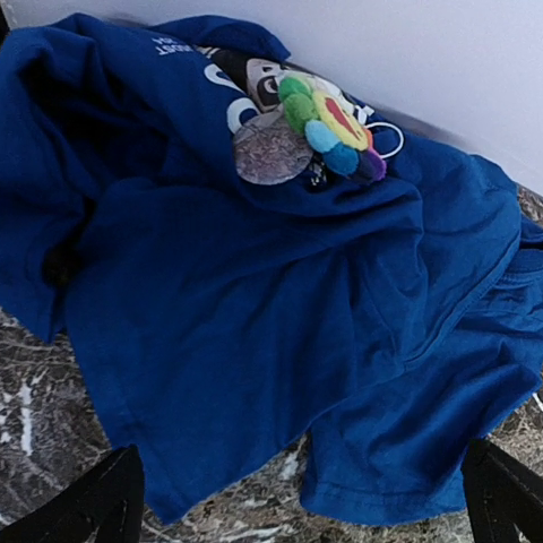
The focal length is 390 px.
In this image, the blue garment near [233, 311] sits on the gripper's left.
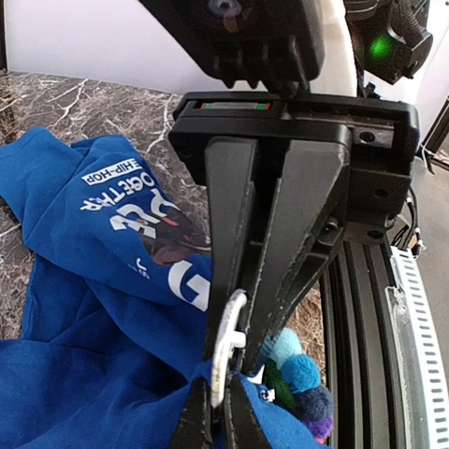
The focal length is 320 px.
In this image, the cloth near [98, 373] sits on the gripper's left.
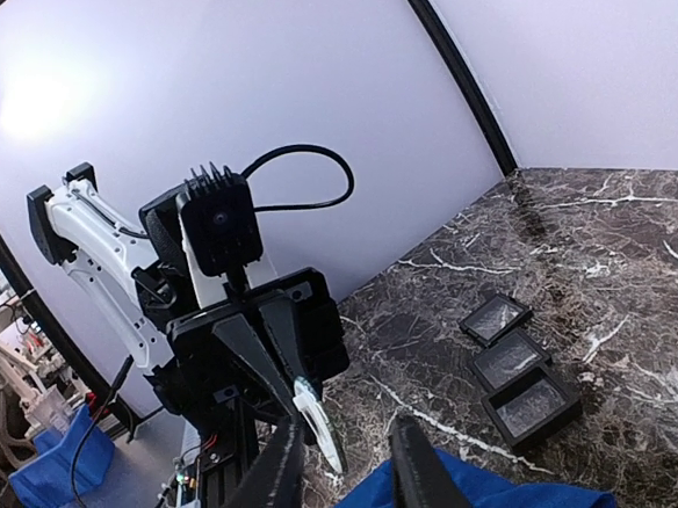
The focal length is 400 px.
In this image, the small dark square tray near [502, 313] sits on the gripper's right.
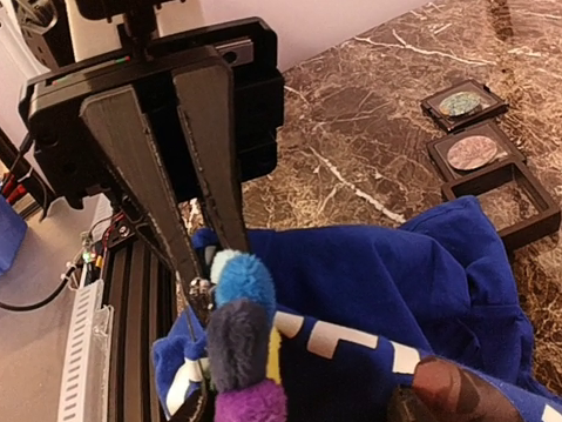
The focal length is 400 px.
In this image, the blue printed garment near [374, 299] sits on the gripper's right.
